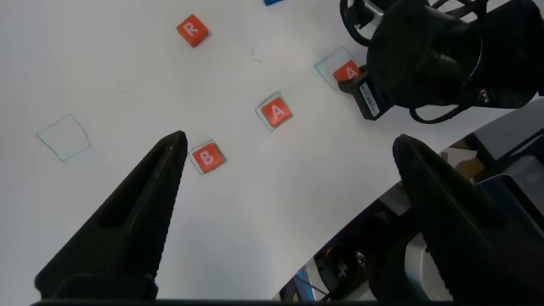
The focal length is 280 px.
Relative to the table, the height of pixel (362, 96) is 4 in.
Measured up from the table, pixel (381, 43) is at 7 in.
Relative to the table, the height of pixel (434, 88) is 8 in.
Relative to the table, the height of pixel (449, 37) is 8 in.
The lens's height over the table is 15 in.
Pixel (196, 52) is 0 in above the table.
